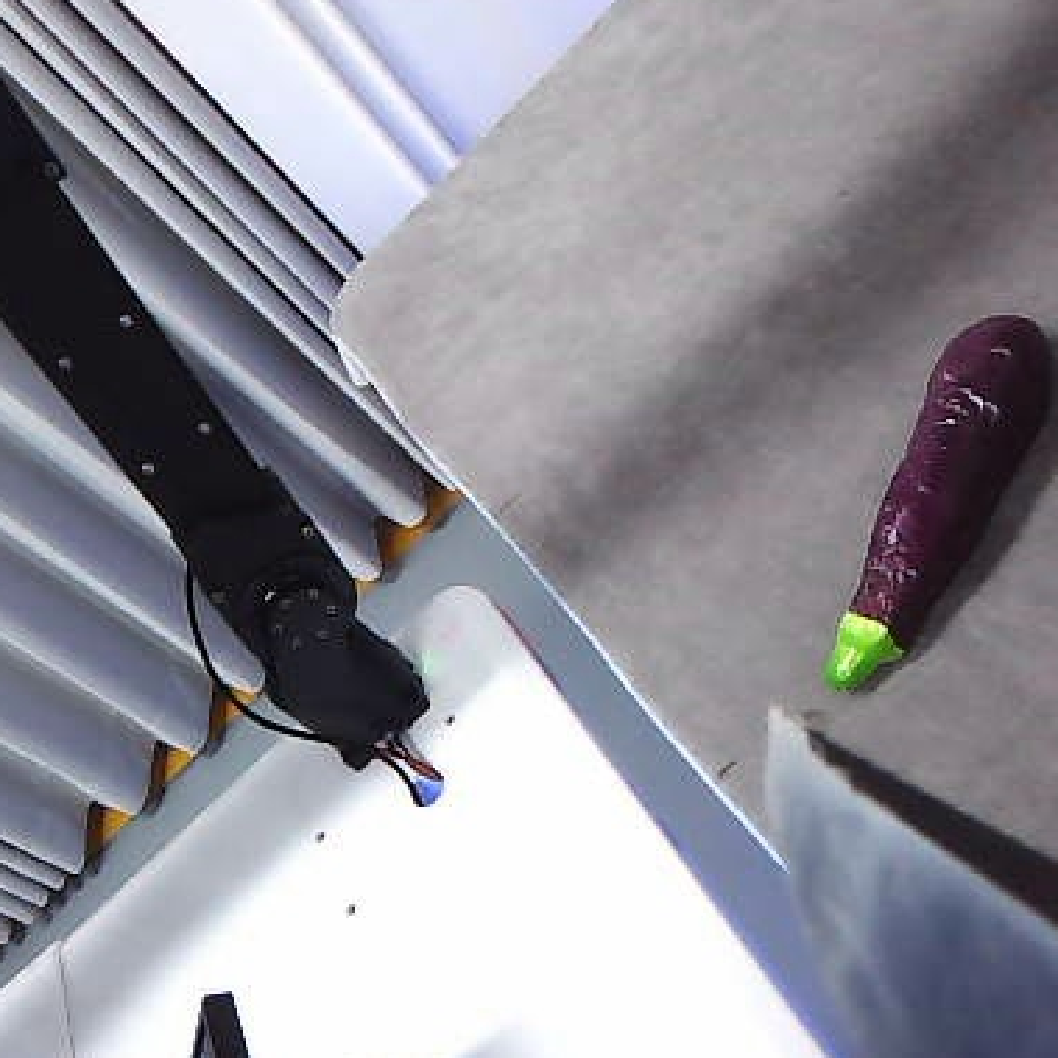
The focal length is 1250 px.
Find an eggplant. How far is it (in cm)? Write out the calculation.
Location: (950, 484)
Edges: (867, 678), (1022, 316)
Size in pixels = √((1022 − 867)² + (678 − 316)²) = 394 px
Physical size ≈ 16.0 cm
Depth = focal length × physical size ÷ size in pixels = 1250 × 16.0 ÷ 394 = 50.8 cm
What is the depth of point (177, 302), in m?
1.623
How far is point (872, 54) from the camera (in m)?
0.700
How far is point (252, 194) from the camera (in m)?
1.571
